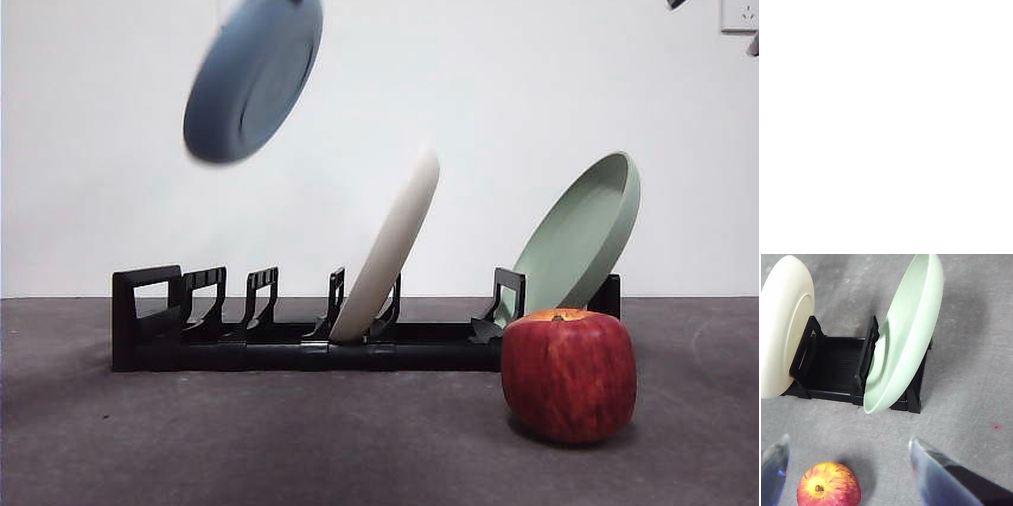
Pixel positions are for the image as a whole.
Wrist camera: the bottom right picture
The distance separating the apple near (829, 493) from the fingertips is 18.3 cm.
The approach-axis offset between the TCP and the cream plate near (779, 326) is 18.7 cm.
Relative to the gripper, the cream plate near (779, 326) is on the left.
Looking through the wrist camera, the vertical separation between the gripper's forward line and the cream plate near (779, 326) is 3.5 cm up.
